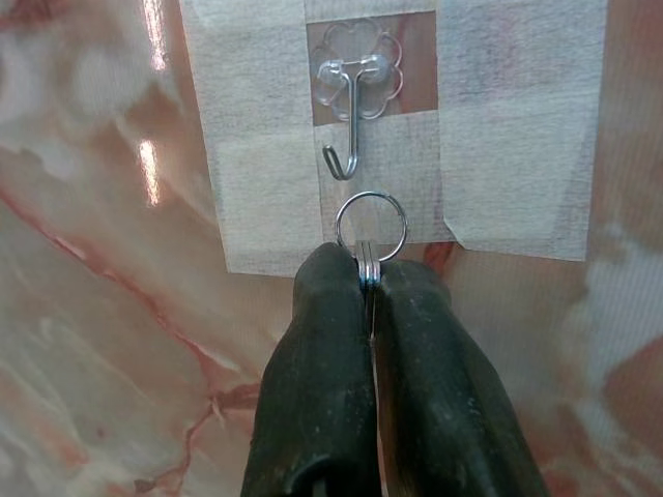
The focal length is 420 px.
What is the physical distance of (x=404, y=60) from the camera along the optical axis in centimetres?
9.7

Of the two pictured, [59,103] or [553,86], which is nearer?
[553,86]

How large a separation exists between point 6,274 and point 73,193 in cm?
5.8

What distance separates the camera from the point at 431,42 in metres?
0.094

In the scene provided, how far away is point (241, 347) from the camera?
146 mm

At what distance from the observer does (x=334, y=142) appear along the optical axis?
4.24 inches

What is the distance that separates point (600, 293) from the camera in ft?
0.343

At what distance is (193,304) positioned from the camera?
0.145m

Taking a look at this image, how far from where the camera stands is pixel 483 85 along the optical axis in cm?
9.4

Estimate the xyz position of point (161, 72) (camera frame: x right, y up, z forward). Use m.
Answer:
(-0.047, 0.048, 0.114)

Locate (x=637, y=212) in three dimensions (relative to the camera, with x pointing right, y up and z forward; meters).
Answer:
(0.069, 0.008, 0.095)

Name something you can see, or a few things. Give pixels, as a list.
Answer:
- wire hook (351, 124)

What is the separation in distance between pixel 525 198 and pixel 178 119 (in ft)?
0.310

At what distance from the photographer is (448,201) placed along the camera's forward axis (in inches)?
4.17

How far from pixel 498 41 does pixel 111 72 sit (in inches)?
4.07

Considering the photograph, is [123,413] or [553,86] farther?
[123,413]

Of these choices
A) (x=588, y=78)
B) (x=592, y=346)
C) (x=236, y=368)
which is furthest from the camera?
(x=236, y=368)

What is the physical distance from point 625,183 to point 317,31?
79mm
